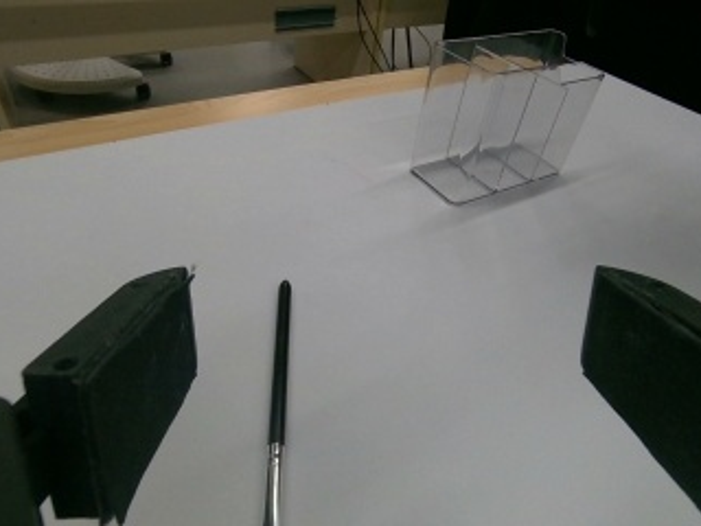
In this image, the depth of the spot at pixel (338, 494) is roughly 19.3 cm.
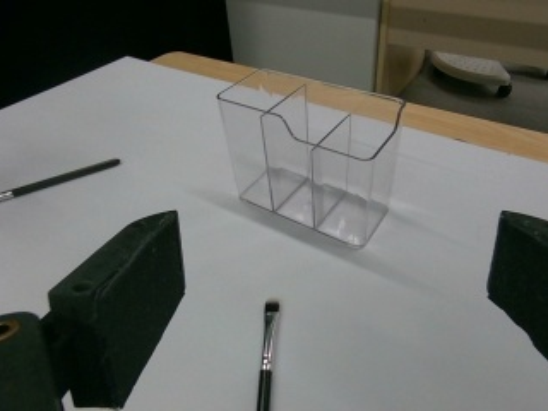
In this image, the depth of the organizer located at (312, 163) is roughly 25.9 cm.
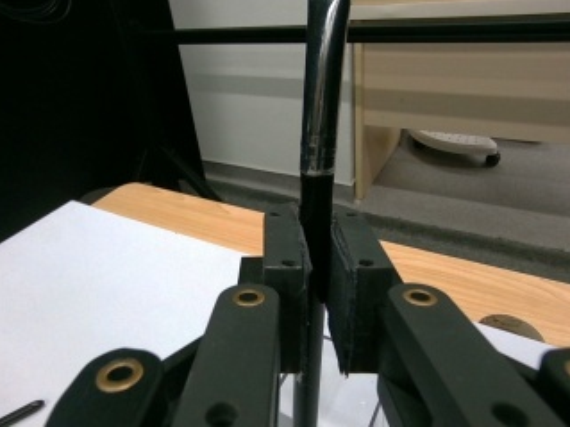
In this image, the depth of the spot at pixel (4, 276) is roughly 41.3 cm.
